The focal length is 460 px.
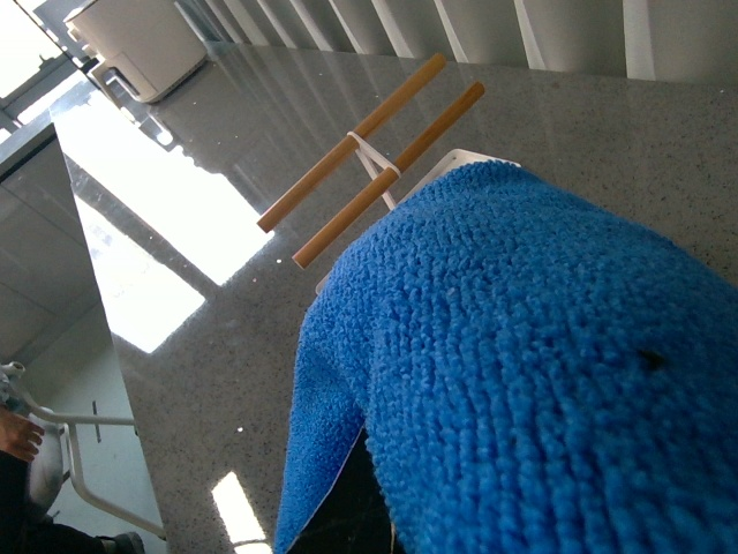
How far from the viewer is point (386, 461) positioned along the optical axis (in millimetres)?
64

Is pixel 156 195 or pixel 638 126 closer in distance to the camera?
pixel 638 126

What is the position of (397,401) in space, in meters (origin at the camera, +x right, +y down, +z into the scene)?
(0.004, 0.017, 0.066)

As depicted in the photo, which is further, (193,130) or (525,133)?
(193,130)

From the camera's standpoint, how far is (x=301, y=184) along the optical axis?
41.0cm

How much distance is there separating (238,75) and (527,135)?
1.04m

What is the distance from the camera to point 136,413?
559 millimetres

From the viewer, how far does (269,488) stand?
0.40 meters

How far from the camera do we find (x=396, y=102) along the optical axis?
418 mm

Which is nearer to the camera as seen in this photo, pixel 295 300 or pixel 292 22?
pixel 295 300

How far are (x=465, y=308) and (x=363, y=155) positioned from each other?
1.262ft

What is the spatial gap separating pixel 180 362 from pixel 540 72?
23.71 inches

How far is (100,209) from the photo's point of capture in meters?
1.14

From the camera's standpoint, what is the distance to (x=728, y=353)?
0.208 ft

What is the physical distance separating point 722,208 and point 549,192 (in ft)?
1.19

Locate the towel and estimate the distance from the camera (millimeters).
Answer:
(531, 369), 60 millimeters

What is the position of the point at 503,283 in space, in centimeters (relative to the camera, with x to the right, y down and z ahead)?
(2.0, 0.0, 6.7)

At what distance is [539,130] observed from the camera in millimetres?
529
